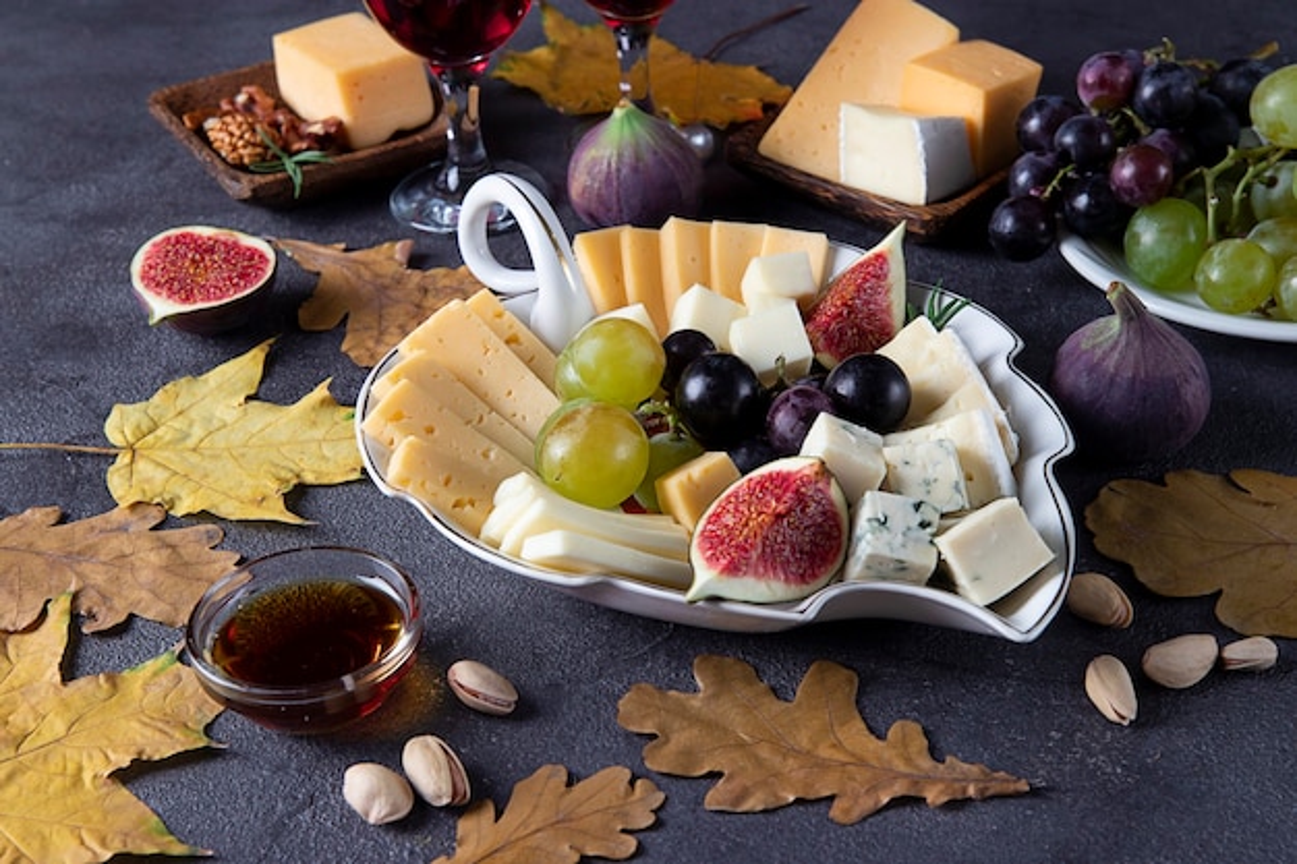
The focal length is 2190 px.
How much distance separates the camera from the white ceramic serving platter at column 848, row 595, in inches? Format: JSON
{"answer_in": 27.8}
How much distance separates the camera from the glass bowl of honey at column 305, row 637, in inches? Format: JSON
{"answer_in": 28.7}
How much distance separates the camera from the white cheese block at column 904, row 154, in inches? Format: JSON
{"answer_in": 38.3}
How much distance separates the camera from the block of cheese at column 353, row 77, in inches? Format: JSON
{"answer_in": 40.7}
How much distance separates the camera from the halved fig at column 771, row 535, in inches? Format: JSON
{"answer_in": 27.8}
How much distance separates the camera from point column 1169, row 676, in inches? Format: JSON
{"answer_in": 28.7}
